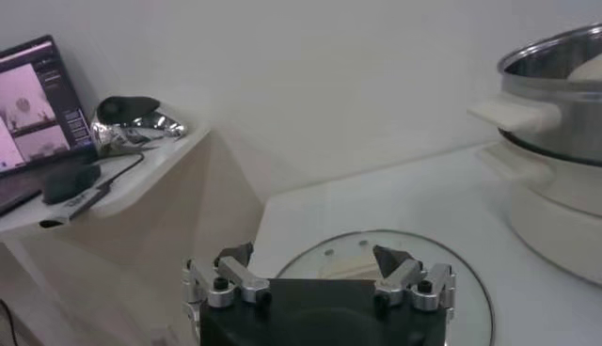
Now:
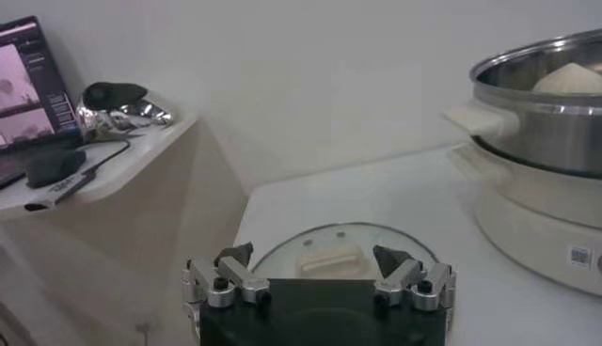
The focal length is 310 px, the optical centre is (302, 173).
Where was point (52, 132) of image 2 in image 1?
[67, 148]
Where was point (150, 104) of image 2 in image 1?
[163, 116]
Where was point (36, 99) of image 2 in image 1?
[52, 116]
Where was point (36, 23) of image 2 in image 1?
[51, 42]
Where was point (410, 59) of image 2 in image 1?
[426, 59]
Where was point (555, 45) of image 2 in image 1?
[589, 33]
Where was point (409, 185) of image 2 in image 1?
[432, 189]
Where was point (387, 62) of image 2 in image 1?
[402, 63]
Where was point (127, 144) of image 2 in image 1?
[141, 157]
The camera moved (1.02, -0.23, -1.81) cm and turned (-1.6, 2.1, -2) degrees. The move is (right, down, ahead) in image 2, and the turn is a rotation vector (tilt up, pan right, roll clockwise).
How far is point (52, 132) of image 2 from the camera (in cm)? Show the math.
In image 1: (67, 148)
Lens distortion: small
With the camera's turn undone = (67, 148) rotated by (1.6, -2.1, 2) degrees = (49, 130)
Shift in x = 49 - 52 = -3 px, too small to triangulate
Depth ~ 65.5 cm
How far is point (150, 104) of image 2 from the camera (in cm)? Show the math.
In image 1: (163, 116)
Lens distortion: small
With the camera's turn undone = (163, 116) rotated by (1.6, -2.1, 2) degrees = (151, 101)
Shift in y = 101 - 104 = -3 px, too small to triangulate
Depth ~ 60.3 cm
